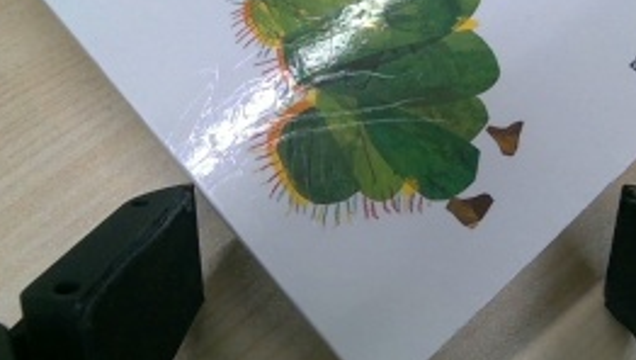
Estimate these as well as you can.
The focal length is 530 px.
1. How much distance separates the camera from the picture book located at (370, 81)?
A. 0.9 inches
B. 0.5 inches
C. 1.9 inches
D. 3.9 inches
D.
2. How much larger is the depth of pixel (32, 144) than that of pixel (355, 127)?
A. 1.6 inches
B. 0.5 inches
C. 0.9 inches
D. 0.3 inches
C.
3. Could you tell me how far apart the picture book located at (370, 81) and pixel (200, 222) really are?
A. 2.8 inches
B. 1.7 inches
B.
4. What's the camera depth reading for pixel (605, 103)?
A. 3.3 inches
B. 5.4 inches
A.
